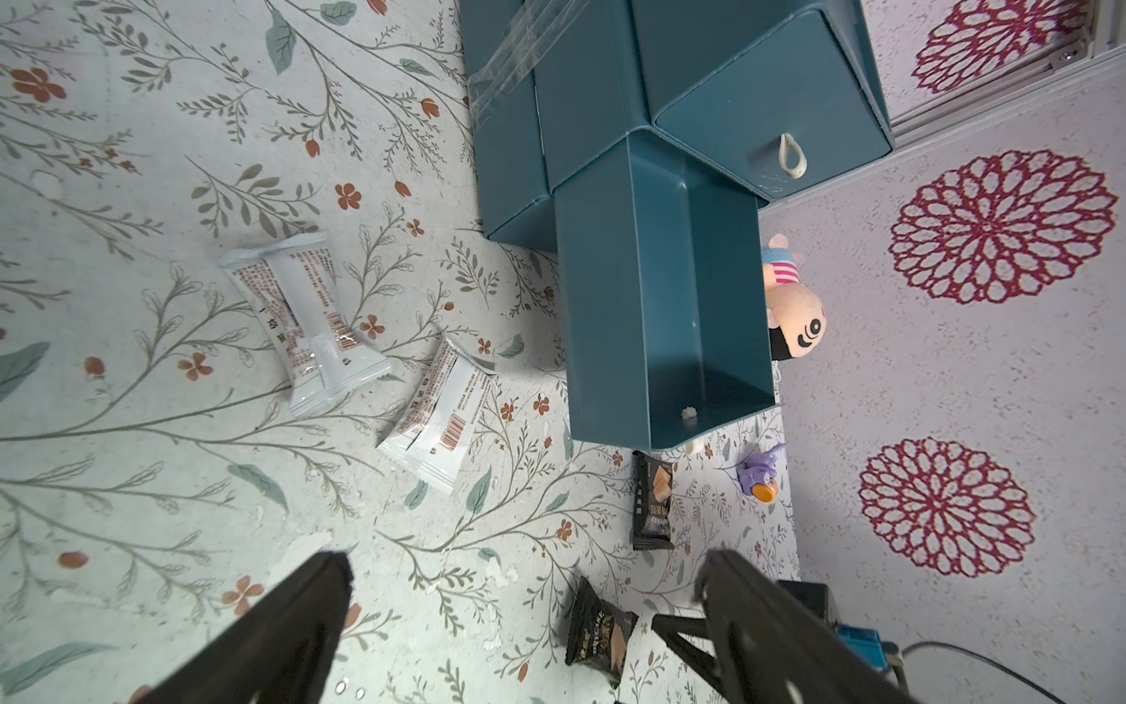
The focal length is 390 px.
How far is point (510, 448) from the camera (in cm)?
29.1
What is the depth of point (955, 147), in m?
0.593
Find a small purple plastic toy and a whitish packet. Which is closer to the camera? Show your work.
Small purple plastic toy: pixel (756, 473), depth ≈ 51.3 cm
Whitish packet: pixel (428, 441), depth ≈ 23.8 cm
Depths: 23.8 < 51.3
Closer to the camera: whitish packet
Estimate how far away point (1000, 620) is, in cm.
49.6
